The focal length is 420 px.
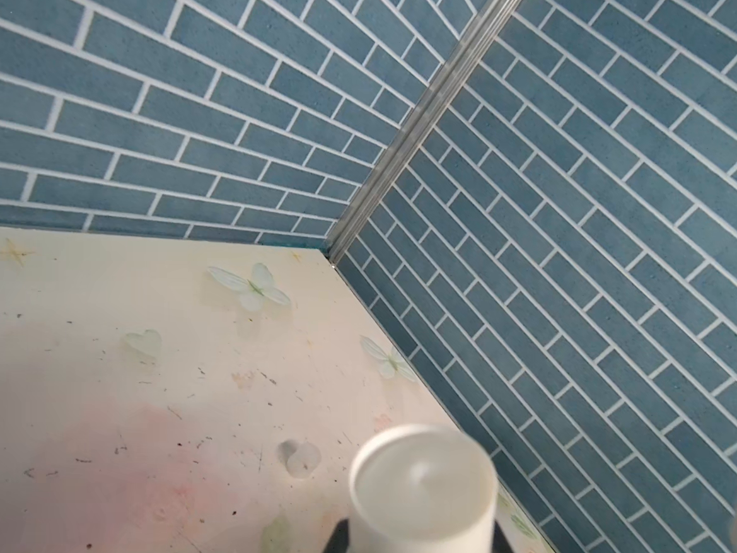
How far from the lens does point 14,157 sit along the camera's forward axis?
1.450 ft

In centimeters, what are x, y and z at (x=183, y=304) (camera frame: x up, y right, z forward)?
(-3.2, -20.7, 51.2)

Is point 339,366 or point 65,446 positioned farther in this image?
point 339,366

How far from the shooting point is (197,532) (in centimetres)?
34.3

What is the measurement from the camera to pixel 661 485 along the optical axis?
0.554 metres

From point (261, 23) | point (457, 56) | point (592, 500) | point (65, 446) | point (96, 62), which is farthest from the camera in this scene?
point (457, 56)

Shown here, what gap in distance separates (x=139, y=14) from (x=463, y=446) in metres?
0.479

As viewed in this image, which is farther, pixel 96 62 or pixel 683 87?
pixel 683 87

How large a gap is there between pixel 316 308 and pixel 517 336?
327 mm

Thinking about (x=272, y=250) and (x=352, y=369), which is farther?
(x=272, y=250)

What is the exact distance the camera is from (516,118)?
670 millimetres

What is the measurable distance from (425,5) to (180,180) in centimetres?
40.0

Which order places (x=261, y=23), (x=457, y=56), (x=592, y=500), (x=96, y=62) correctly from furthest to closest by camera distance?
(x=457, y=56) > (x=592, y=500) > (x=261, y=23) > (x=96, y=62)

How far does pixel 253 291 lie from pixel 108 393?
24.0 cm

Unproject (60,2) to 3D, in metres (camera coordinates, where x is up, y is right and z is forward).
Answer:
(0.207, -0.245, 0.382)

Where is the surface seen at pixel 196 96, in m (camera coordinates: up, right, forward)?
(0.184, -0.186, 0.499)

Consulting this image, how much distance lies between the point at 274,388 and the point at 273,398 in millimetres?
16

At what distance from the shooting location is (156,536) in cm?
32.6

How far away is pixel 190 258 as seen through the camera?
0.578 meters

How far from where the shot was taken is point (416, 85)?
70.6cm

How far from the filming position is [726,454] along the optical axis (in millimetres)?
512

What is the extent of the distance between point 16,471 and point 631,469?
2.279ft

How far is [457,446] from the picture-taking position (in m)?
0.071
